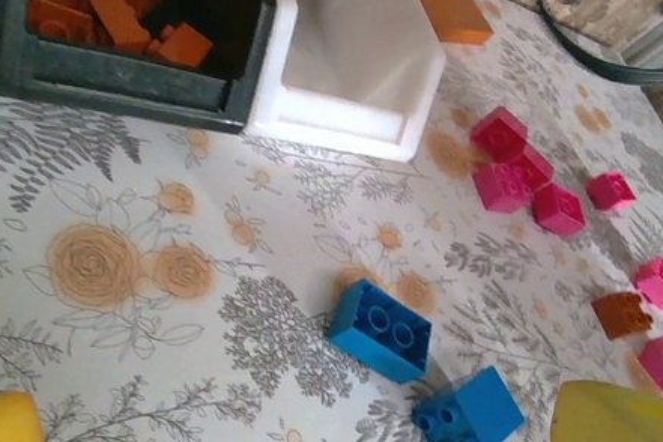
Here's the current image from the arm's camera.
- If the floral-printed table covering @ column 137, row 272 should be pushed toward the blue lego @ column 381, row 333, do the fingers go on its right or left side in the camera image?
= left
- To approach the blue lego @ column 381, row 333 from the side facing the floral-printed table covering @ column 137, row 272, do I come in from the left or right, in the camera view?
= left
